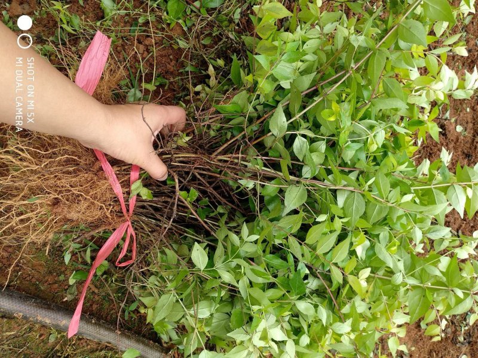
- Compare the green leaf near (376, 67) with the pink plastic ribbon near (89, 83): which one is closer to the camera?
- the green leaf
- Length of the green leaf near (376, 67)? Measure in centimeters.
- 4.6 cm
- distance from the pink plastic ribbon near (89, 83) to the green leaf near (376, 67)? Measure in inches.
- 16.3 in
